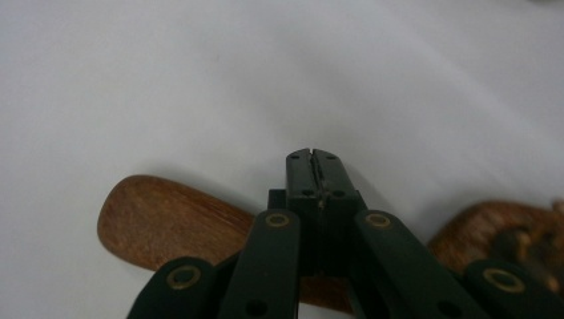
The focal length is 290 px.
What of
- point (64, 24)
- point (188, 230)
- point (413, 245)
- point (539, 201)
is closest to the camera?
point (413, 245)

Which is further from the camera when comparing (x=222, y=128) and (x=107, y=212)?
(x=222, y=128)

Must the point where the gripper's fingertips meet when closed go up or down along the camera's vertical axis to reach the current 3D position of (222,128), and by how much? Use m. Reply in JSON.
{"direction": "up", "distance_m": 0.019}

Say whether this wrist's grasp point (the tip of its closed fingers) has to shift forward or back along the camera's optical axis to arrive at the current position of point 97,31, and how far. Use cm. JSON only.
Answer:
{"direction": "forward", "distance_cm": 1.8}

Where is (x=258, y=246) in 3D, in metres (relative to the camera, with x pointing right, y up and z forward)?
(-0.005, -0.018, 0.061)

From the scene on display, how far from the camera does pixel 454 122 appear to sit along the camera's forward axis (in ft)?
0.382

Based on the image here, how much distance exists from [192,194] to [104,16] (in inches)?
4.11

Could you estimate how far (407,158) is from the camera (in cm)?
11.4

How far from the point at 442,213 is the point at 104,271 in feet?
0.422

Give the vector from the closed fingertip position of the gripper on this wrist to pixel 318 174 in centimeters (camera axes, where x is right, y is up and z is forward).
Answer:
(0.2, 0.2, -2.8)

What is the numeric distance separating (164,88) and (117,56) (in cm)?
2.7

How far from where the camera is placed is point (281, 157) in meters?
0.115

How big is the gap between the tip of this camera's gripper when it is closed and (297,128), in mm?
20

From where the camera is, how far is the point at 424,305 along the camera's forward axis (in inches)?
1.82

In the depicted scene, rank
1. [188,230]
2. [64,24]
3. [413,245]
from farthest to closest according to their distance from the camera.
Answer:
[64,24] → [188,230] → [413,245]

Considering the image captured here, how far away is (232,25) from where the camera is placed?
0.129m

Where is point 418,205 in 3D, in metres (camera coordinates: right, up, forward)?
(0.052, -0.018, 0.110)

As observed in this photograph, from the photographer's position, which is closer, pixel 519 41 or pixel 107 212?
pixel 107 212

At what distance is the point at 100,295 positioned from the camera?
10.5 cm

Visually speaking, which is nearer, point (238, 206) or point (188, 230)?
point (188, 230)

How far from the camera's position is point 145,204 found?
3.36 inches

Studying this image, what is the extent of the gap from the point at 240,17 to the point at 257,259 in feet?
0.368

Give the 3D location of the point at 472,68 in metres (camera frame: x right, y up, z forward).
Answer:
(0.081, 0.039, 0.122)

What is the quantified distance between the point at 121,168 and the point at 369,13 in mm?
125

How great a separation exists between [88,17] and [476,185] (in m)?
0.182

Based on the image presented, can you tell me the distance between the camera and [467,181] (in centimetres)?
11.1

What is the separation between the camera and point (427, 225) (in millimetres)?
108
